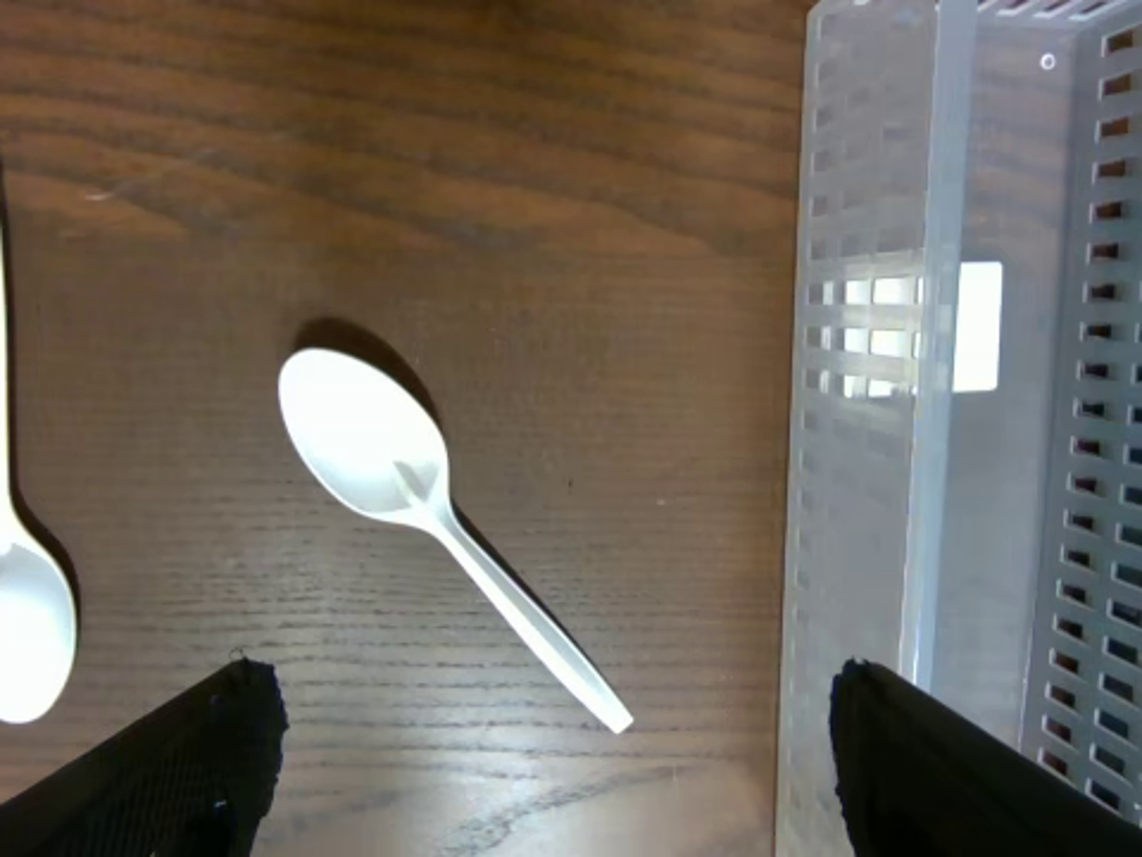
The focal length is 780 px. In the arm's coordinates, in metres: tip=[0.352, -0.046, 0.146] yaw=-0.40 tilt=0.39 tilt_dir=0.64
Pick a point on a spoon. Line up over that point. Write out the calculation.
Spoon: pixel (365, 436)
Going straight down, the gripper lands at: (447, 478)
Offset right in the image ≈ -0.026 m
Offset up in the image ≈ 0.014 m
Image right, in the arm's axes = (cos(yaw), sin(yaw)) = (cos(-0.40), sin(-0.40)) = (0.921, -0.389)
Image up, in the arm's axes = (-sin(yaw), cos(yaw)) = (0.389, 0.921)
Move = offset right × image right + offset up × image up = -0.026 × (0.921, -0.389) + 0.014 × (0.389, 0.921) = (-0.018, 0.023) m
Goal = tip + move = (0.352, -0.046) + (-0.018, 0.023) = (0.334, -0.023) m
Distance to move = √((-0.018)² + 0.023²) = 0.029 m
Already lined up (within 0.02 m)? 0.029 ≥ 0.02, so no
